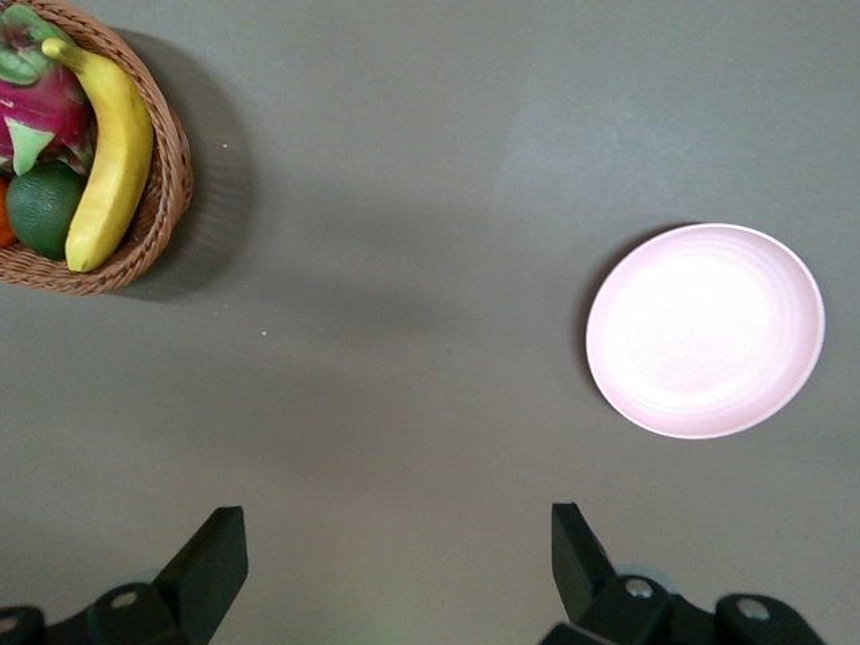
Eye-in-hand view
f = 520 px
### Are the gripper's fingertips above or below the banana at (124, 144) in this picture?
below

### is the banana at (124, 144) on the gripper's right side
no

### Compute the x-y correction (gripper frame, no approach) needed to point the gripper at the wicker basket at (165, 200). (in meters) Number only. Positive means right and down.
(-0.21, -0.13)

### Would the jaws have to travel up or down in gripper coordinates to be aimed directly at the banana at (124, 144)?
up

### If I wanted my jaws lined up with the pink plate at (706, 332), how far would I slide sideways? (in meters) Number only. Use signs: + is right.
+0.26

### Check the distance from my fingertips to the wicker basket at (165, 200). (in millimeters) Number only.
381

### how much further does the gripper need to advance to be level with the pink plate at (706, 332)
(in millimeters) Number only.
299

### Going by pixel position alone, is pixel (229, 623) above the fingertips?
no

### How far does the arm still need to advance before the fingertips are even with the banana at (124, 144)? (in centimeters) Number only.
30

